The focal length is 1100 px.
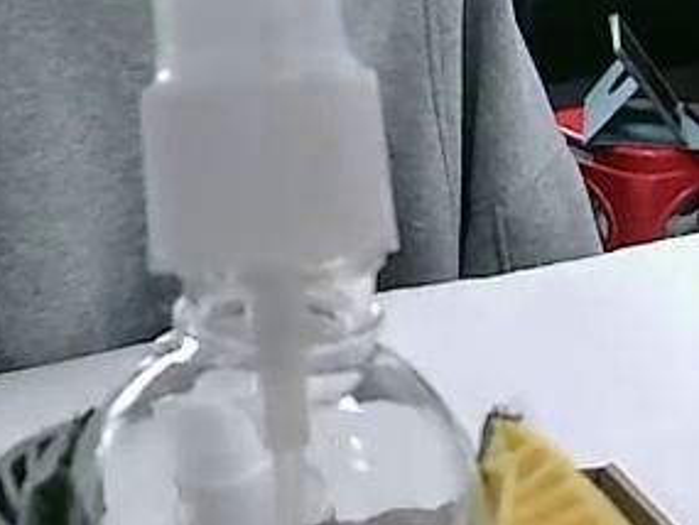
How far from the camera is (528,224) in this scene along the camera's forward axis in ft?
1.963

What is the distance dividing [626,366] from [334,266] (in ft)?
1.446

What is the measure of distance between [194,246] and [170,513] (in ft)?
0.088

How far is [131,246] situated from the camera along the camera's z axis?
0.497 metres

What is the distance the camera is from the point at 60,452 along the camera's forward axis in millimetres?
112

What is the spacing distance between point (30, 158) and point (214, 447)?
14.88 inches

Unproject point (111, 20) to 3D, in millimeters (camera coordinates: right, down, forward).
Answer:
(-99, -101, 450)

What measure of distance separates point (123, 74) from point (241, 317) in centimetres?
38.4

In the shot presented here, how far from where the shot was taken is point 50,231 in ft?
1.550

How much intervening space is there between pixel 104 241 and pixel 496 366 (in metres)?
0.187

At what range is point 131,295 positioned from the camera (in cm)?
50.9

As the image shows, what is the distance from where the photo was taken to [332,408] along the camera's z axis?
0.103m

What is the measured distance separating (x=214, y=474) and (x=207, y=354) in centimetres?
1.1

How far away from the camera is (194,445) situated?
10.2 cm

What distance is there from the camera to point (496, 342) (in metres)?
0.538

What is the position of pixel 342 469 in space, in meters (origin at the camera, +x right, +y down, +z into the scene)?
(-0.001, 0.019, 0.103)

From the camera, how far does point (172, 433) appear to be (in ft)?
0.341

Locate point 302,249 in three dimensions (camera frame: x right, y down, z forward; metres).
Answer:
(-0.004, -0.001, 0.095)
